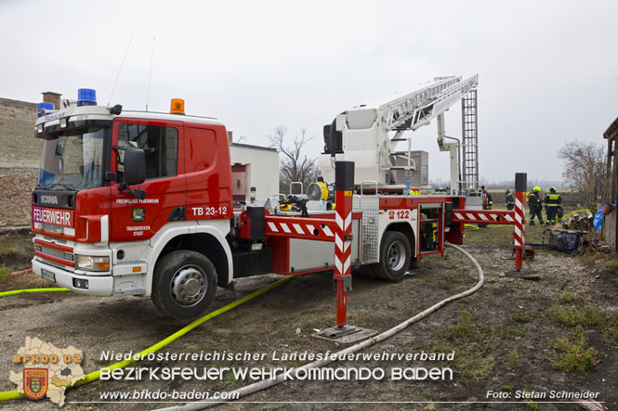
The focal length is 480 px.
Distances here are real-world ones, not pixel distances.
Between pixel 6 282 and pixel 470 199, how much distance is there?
944 cm

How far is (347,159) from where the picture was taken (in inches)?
364

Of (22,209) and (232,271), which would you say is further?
(22,209)

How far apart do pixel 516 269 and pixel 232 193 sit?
5.80 m

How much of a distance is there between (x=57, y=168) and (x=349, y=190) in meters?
3.52

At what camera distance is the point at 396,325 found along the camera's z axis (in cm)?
593

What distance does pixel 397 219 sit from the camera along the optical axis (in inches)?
332

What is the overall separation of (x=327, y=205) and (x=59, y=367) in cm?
480

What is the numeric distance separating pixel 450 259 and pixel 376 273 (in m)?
3.63

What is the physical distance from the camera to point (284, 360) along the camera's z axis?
188 inches

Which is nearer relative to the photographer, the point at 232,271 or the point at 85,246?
the point at 85,246

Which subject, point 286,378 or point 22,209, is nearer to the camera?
point 286,378

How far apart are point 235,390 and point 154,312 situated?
3.03m

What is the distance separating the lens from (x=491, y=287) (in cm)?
797

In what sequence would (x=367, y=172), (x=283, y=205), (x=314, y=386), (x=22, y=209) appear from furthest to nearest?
(x=22, y=209), (x=367, y=172), (x=283, y=205), (x=314, y=386)

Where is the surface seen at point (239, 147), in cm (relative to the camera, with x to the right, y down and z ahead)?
(-310, -260, 2119)

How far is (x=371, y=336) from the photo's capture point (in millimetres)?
5375

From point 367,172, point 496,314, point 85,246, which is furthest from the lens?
point 367,172

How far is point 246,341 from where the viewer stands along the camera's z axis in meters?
5.35

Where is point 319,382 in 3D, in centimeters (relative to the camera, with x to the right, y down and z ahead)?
(9, 159, 426)

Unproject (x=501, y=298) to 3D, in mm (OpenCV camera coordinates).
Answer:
(2905, 1404, 7195)

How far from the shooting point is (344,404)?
384 cm

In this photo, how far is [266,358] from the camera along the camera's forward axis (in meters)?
4.86
